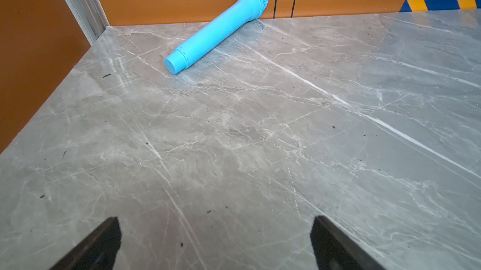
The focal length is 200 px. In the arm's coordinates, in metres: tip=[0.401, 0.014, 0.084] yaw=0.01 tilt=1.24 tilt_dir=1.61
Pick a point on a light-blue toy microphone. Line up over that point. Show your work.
Light-blue toy microphone: pixel (246, 10)
Spot straight below the gripper: (221, 262)
Error right in the image ≈ 0.052 m
Error up in the image ≈ 0.327 m
Image right, in the arm's axes = (cos(yaw), sin(yaw)) = (cos(0.01), sin(0.01)) = (1.000, 0.010)
Image up, in the arm's axes = (-sin(yaw), cos(yaw)) = (-0.010, 1.000)
Move = error right * image right + error up * image up = 0.052 * (1.000, 0.010) + 0.327 * (-0.010, 1.000) = (0.049, 0.328) m
Goal = tip + move = (0.401, 0.014) + (0.049, 0.328) = (0.450, 0.342) m
Length of the move = sqrt(0.049^2 + 0.328^2) = 0.332 m
Lined up before the move (within 0.02 m)? 0.332 >= 0.02, so no
